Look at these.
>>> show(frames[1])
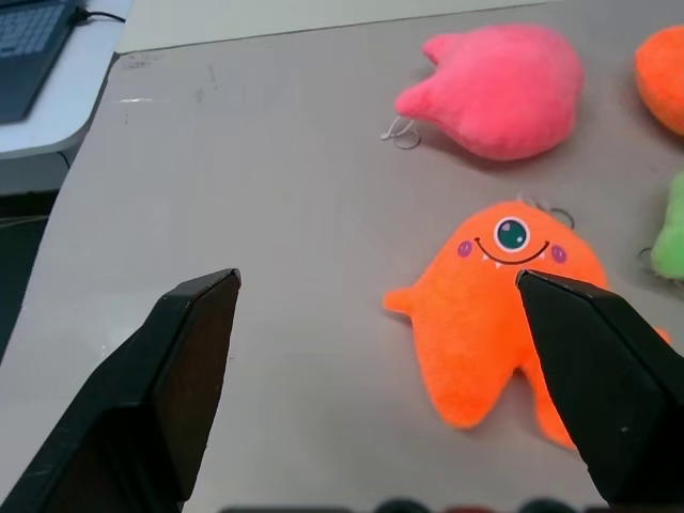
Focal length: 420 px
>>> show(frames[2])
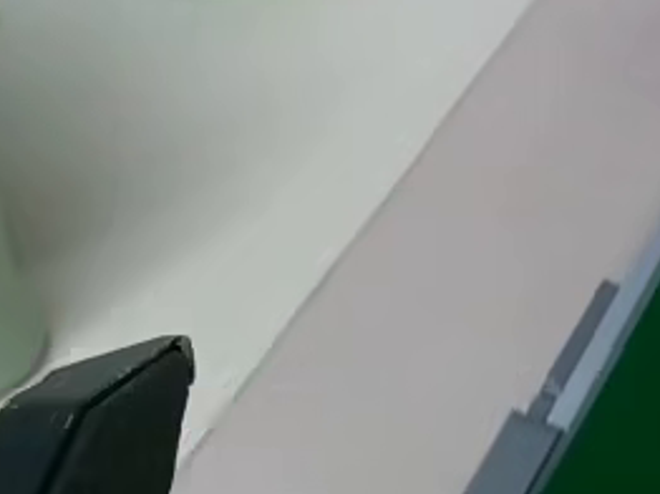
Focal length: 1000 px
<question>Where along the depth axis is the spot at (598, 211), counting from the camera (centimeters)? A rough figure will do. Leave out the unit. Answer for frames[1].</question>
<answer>24</answer>
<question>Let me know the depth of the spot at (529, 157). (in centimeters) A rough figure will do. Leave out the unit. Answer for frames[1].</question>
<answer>27</answer>
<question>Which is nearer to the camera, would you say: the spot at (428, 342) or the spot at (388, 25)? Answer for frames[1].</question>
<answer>spot at (428, 342)</answer>
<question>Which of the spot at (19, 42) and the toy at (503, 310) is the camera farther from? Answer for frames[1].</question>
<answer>spot at (19, 42)</answer>
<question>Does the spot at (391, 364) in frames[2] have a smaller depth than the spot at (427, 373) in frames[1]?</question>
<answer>no</answer>
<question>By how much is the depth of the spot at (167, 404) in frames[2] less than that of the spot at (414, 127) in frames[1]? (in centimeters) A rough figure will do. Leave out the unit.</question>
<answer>20</answer>
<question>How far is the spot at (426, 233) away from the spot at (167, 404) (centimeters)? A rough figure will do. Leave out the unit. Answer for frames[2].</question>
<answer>29</answer>
